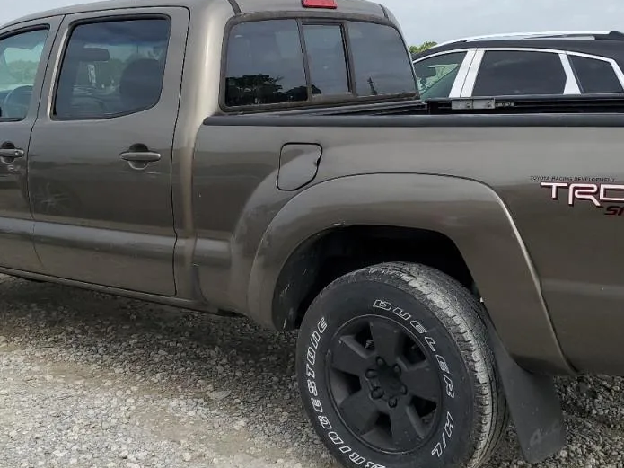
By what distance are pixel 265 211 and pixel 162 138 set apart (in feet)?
2.07

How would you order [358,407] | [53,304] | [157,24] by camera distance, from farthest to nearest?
[53,304]
[157,24]
[358,407]

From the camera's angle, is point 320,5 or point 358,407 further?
point 320,5

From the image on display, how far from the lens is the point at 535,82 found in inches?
267

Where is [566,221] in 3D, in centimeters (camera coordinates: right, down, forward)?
(76, -4, 265)

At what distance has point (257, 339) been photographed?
511 cm

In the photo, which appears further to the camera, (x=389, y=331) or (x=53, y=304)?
(x=53, y=304)

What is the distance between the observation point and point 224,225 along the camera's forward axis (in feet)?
11.8

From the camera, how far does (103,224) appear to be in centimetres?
404

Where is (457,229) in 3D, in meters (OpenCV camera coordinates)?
(0.47, -0.01, 2.88)

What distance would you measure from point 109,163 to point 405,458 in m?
1.83

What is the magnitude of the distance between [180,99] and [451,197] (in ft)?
4.51

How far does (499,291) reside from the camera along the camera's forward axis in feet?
9.36

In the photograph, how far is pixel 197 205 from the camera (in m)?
3.65

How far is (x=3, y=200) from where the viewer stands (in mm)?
4542

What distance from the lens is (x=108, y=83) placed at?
410 cm

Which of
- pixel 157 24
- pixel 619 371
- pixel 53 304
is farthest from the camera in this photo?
pixel 53 304

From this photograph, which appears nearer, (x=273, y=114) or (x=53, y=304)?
(x=273, y=114)

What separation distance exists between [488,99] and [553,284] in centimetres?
190

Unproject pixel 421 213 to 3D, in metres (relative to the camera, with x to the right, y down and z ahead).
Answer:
(0.36, -0.07, 2.94)

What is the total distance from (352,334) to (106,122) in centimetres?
155

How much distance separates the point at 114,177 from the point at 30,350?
63.1 inches

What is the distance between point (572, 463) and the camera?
3.45m
